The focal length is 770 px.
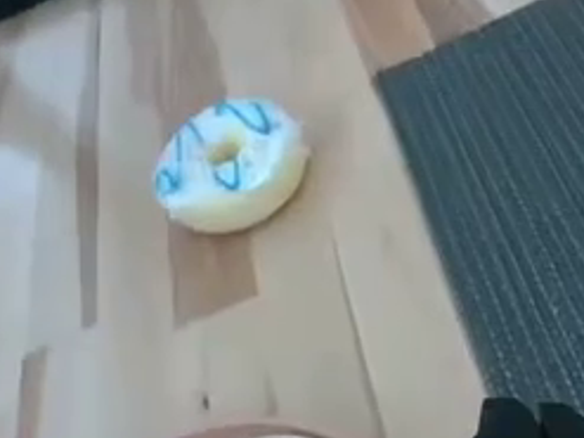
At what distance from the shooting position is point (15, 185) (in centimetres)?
55.3

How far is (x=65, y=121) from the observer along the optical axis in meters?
0.581

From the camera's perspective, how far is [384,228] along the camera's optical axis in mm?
382

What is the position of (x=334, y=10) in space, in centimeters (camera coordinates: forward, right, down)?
(53.1, 3.1, -13.6)

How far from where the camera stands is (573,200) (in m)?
0.342

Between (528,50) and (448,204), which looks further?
(528,50)

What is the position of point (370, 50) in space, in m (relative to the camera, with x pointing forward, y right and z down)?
(0.486, 0.049, -0.102)

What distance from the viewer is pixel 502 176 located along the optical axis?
37.1 centimetres

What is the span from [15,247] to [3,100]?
17.6 centimetres

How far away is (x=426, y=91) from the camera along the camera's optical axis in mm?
436

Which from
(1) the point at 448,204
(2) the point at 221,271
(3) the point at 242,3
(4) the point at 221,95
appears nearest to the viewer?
(1) the point at 448,204

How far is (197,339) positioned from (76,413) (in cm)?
6.7

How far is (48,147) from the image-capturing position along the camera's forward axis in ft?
1.862

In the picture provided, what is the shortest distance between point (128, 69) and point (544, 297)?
1.236ft

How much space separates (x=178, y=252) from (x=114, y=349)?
0.061 meters

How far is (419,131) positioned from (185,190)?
0.125 metres

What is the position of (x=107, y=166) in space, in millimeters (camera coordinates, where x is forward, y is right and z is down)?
(521, -110, -30)

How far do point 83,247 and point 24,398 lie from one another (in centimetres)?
9.8

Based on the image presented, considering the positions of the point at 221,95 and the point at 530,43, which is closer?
the point at 530,43

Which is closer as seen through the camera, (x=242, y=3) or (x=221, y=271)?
(x=221, y=271)

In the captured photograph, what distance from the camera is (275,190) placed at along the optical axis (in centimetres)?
40.7

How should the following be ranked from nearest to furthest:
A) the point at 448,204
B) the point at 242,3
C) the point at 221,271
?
the point at 448,204 < the point at 221,271 < the point at 242,3

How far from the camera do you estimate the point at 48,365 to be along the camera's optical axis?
16.64 inches
